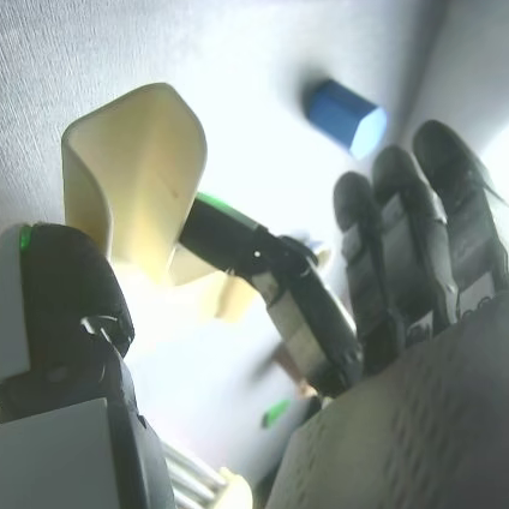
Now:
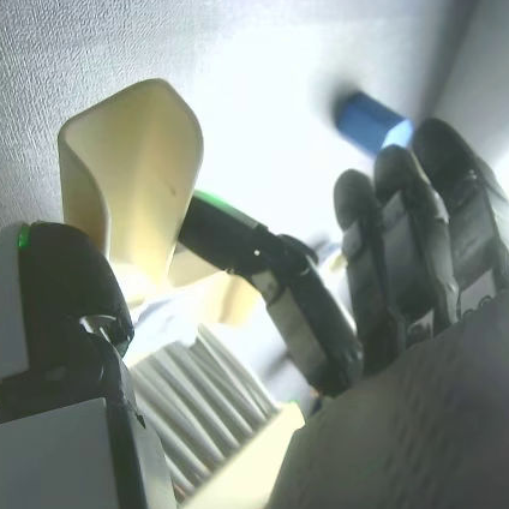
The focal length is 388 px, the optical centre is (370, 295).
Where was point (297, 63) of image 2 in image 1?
[254, 48]
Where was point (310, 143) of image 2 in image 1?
[277, 136]
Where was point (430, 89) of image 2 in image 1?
[409, 76]
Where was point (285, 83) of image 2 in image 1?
[242, 71]
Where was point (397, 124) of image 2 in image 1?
[370, 112]
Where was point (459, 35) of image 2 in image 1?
[437, 17]
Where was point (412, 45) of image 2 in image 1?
[385, 28]
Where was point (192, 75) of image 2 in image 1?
[130, 63]
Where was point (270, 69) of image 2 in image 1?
[223, 55]
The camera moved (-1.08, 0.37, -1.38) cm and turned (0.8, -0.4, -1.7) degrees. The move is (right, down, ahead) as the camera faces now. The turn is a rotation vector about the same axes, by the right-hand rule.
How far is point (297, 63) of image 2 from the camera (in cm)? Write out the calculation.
Match in image 1: (254, 48)
Lens distortion: small
Without the rotation = (254, 48) rotated by (-0.8, 0.4, 1.7) degrees = (265, 53)
Shift in x = 265 − 297 = -32 px
Pixels from centre = 265 − 370 = -105 px
Depth = (focal length × move right − pixels from centre × move ahead) ÷ shift = (388 × (-1.08) − (-105) × (-1.38)) ÷ (-32) = (-419.04 − 144.9) ÷ (-32) = -563.94 ÷ (-32) = 17.6 cm
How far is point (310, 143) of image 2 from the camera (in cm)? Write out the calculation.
Match in image 1: (277, 136)
Lens distortion: small
Without the rotation = (277, 136) rotated by (-0.8, 0.4, 1.7) degrees = (285, 140)
Shift in x = 285 − 310 = -25 px
Pixels from centre = 285 − 370 = -85 px
Depth = (focal length × move right − pixels from centre × move ahead) ÷ shift = (388 × (-1.08) − (-85) × (-1.38)) ÷ (-25) = (-419.04 − 117.3) ÷ (-25) = -536.34 ÷ (-25) = 21.5 cm
